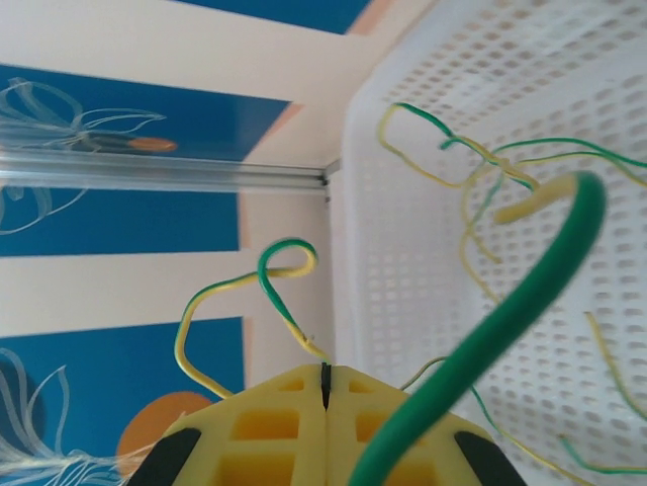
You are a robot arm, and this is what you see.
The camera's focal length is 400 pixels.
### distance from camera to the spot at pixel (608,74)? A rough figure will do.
It's about 234 mm away.

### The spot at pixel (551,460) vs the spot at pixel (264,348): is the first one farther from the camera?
no

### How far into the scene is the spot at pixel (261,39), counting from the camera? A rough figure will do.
298 mm.

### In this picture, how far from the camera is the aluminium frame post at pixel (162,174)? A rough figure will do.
Estimated at 609 mm.

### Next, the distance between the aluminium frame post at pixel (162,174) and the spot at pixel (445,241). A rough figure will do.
452 mm

